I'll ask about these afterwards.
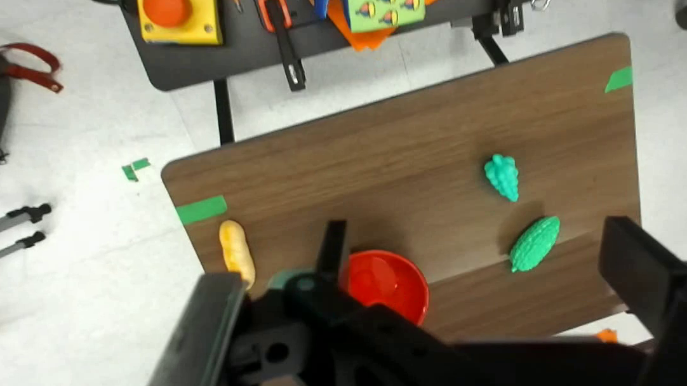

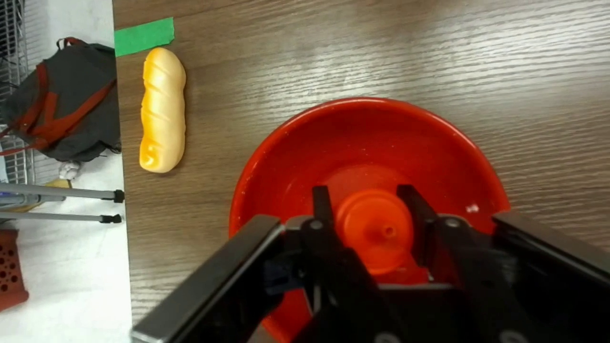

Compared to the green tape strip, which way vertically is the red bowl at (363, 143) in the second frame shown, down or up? down
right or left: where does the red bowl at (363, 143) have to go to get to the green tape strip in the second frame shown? left
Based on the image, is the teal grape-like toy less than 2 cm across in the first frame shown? Nope.
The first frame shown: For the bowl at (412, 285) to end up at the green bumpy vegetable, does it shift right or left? right
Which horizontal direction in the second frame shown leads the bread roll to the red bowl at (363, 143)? right
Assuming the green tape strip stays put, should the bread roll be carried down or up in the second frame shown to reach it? up
